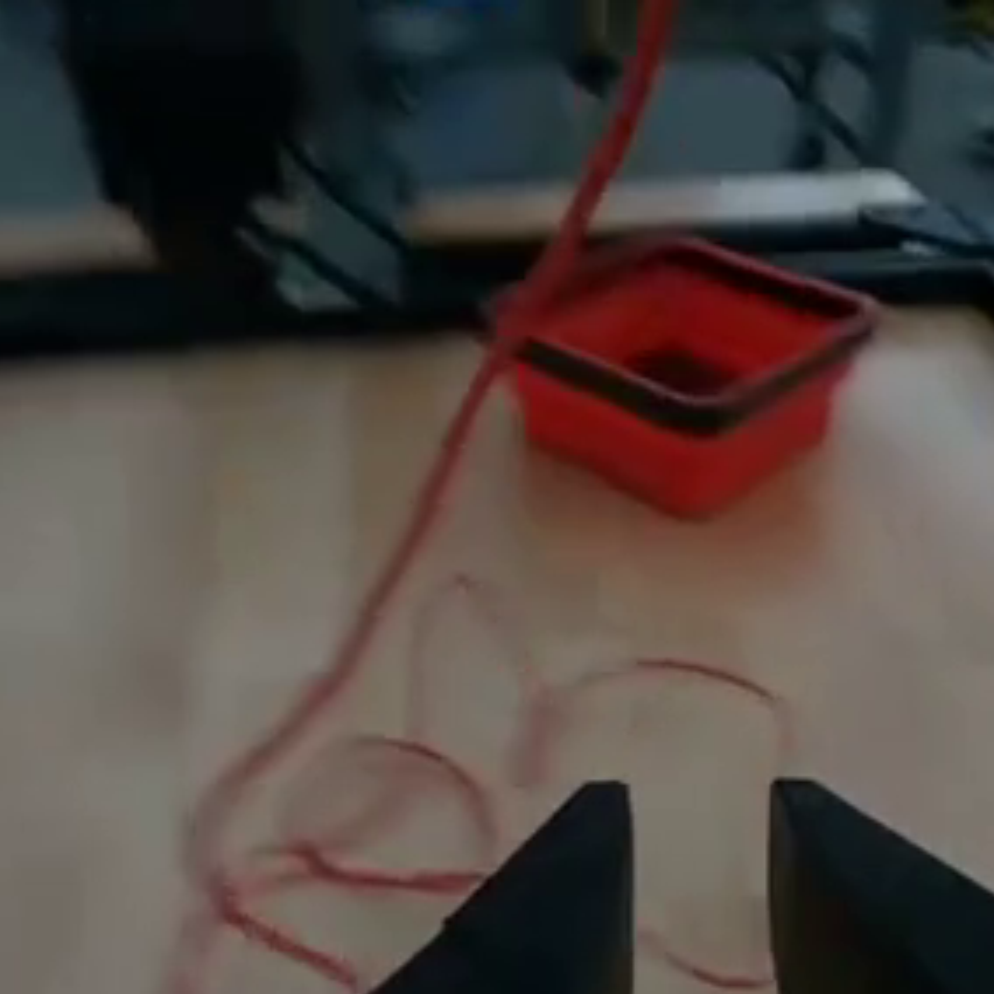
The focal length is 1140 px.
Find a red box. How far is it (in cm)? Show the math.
Position in the image: (687, 355)
Opposite edges: (546, 302), (825, 432)
Apparent span = sqrt((825 - 546)^2 + (432 - 302)^2) = 308 px
Actual span ≈ 12.2 cm
Depth = focal length * actual span / apparent span = 1140 * 12.2 / 308 = 45.2 cm
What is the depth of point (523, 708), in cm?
34.2
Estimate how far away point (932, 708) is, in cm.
34.2
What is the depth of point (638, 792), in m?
0.316
